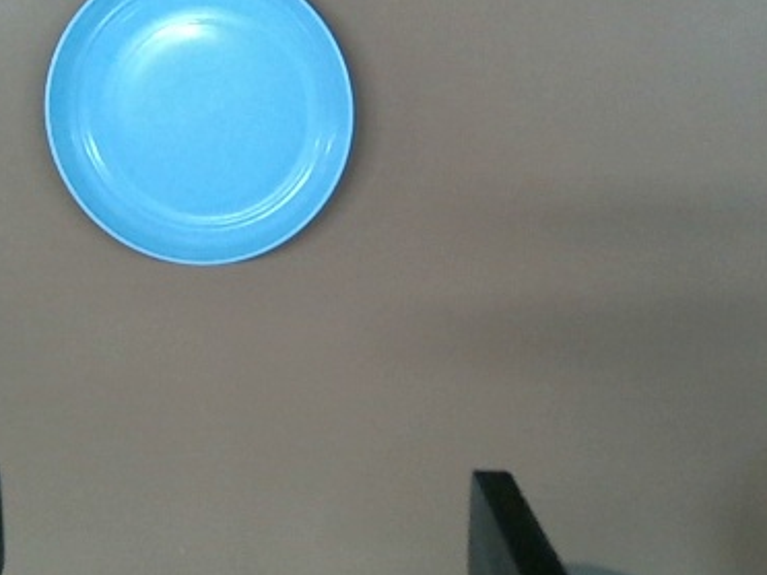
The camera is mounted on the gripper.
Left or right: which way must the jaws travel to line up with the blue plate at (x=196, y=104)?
Left
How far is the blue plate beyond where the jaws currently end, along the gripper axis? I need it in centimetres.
37.6 cm
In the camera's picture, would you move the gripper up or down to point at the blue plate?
Up
